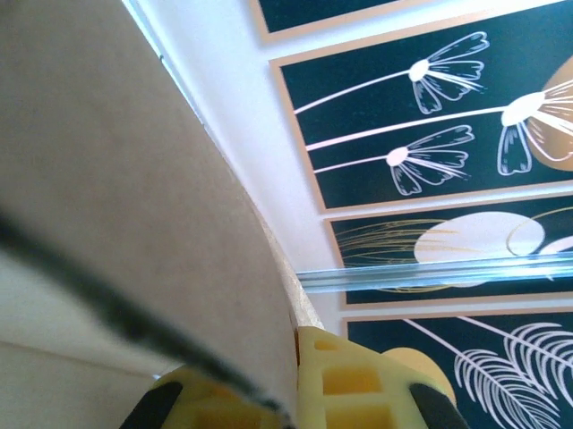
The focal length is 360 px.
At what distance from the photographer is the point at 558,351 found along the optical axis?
691 millimetres

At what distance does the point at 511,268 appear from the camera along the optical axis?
0.79 meters

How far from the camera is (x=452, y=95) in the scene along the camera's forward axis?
1.495 ft

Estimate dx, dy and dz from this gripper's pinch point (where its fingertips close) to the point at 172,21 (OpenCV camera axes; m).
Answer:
(-0.127, -0.252, 0.299)

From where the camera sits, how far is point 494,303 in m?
0.77

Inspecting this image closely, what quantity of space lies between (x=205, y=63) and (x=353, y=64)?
0.594 feet

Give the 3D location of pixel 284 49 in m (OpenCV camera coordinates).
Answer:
(-0.001, -0.198, 0.417)

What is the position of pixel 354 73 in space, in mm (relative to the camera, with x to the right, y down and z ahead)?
(87, -178, 438)

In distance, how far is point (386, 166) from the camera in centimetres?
57.0

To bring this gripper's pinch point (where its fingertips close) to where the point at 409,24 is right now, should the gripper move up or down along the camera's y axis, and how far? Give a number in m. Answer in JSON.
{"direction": "up", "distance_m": 0.246}

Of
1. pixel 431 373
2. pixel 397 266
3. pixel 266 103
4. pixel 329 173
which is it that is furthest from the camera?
pixel 397 266

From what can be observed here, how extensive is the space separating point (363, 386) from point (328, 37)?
0.41 meters

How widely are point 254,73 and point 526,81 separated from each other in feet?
1.11

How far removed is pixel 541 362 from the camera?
68.9cm

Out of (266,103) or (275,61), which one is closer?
(275,61)

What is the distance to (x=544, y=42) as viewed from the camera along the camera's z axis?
0.39 m

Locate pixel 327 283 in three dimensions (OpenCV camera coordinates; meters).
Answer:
(0.106, 0.168, 0.883)

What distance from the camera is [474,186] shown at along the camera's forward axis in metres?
0.60

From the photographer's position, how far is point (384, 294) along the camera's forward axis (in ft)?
2.79

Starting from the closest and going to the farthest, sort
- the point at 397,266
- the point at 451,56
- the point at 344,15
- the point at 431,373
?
1. the point at 344,15
2. the point at 451,56
3. the point at 431,373
4. the point at 397,266

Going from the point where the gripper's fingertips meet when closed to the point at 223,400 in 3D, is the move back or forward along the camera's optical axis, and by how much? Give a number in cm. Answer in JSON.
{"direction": "back", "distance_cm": 3.4}

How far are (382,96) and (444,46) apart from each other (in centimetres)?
9.0

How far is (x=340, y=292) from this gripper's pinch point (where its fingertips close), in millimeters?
815

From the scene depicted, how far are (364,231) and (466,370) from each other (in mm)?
351

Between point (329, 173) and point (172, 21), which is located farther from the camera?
point (329, 173)

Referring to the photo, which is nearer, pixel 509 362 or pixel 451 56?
pixel 451 56

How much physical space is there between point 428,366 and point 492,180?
41.0 centimetres
